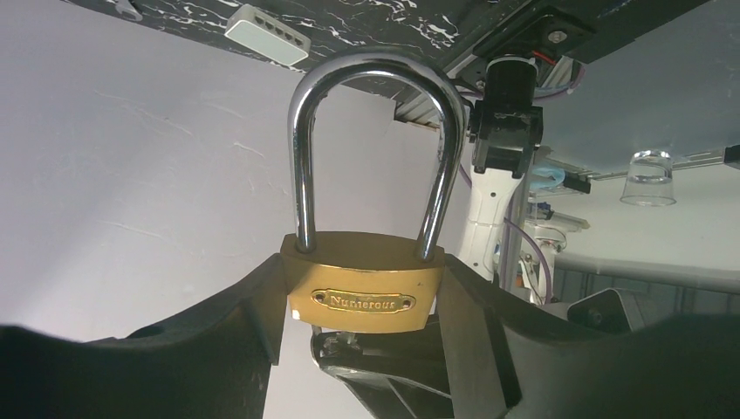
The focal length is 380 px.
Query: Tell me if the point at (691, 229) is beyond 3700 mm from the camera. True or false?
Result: False.
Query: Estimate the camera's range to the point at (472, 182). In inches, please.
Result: Around 19.2 in.
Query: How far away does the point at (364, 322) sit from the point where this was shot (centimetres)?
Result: Around 13.5 cm.
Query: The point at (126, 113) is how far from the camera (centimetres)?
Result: Around 63.5 cm.
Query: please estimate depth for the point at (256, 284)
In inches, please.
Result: Around 4.3 in.
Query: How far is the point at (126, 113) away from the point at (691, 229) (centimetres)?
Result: Around 256.5 cm.
